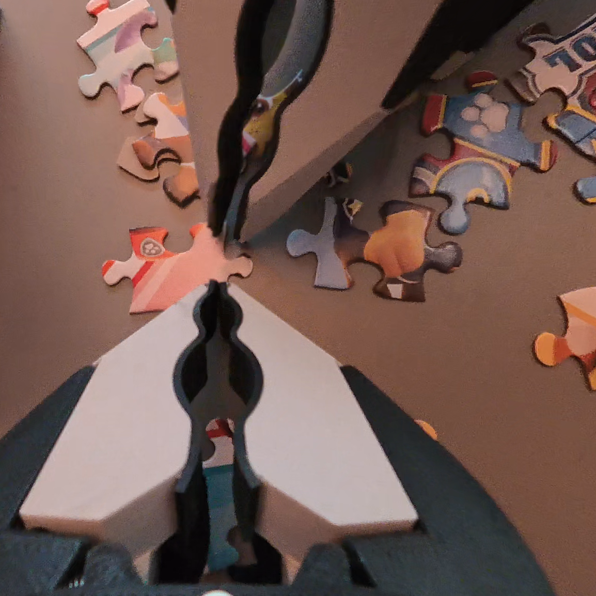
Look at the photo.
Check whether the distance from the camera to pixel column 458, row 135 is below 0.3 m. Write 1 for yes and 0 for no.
1
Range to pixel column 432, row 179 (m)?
0.165
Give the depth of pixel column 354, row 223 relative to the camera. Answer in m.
0.161
